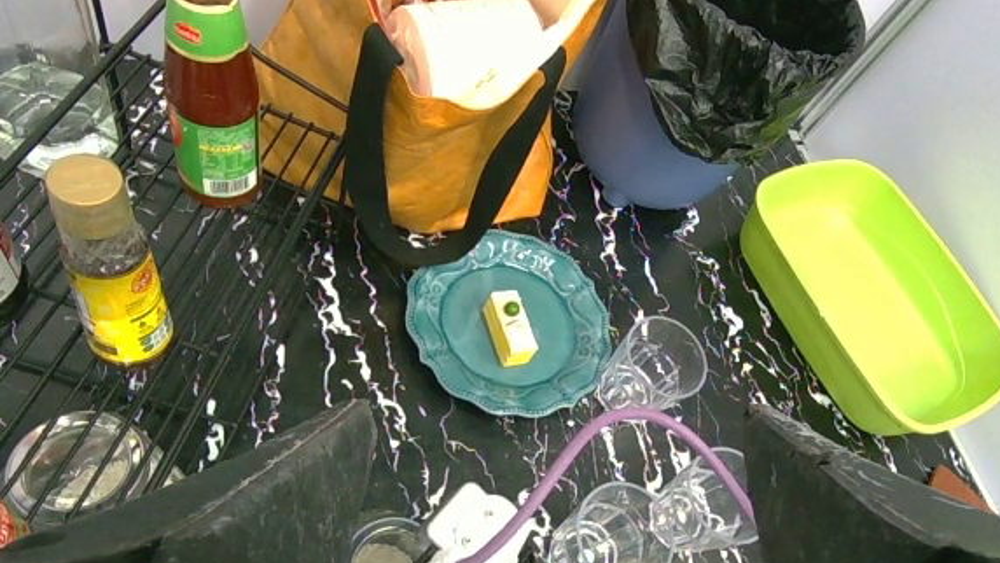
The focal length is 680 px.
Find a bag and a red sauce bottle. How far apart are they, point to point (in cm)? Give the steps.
Bag: at (472, 179), depth ≈ 63.3 cm
Red sauce bottle: at (207, 62), depth ≈ 37.5 cm
Gap across the image ≈ 11.5 cm
Depth gap = 63.3 - 37.5 = 25.8 cm
Straight-line distance = √(gap across the image² + depth gap²) = √(11.5² + 25.8²) = 28.2 cm
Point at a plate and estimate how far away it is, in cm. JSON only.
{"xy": [569, 319], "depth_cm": 70.6}
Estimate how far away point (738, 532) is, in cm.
63.8
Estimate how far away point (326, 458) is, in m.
0.12
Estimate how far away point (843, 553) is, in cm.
9.6
